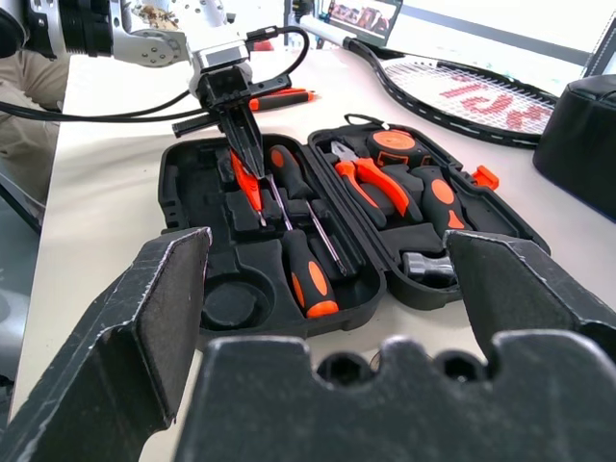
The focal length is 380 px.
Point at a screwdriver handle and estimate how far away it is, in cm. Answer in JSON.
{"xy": [313, 289], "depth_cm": 25.4}
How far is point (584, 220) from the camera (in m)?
0.392
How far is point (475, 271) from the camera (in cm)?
8.8
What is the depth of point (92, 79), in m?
0.583
